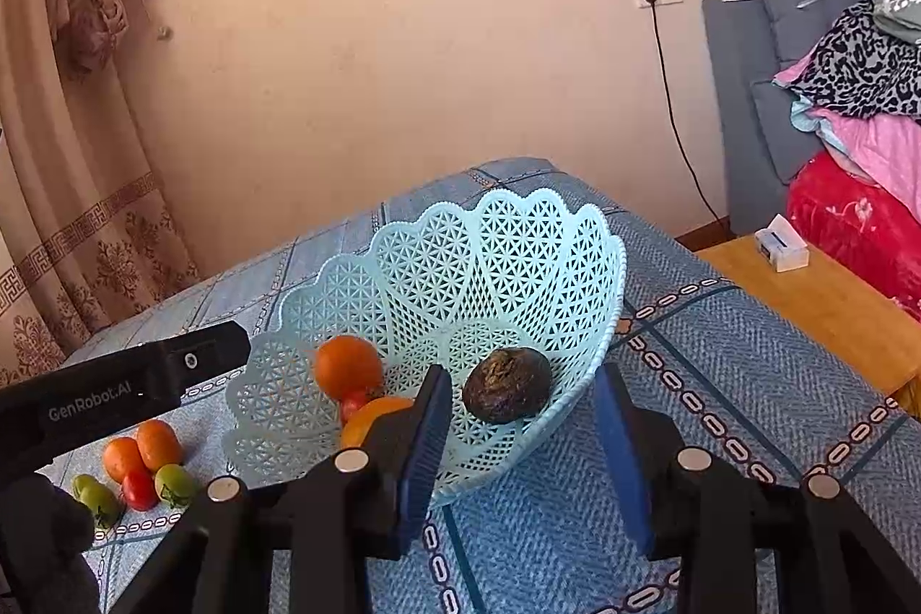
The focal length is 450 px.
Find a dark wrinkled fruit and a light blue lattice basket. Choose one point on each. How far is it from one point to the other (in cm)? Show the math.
Dark wrinkled fruit: at (509, 386), depth ≈ 18.5 cm
Light blue lattice basket: at (452, 285), depth ≈ 29.2 cm
Offset across the image ≈ 5.5 cm
Depth offset = 29.2 - 18.5 = 10.7 cm
Total distance = sqrt(offset across the image^2 + depth offset^2) = sqrt(5.5^2 + 10.7^2) = 12.0 cm
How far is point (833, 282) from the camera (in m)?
0.83
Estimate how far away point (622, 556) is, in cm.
13.1
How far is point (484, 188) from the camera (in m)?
0.46
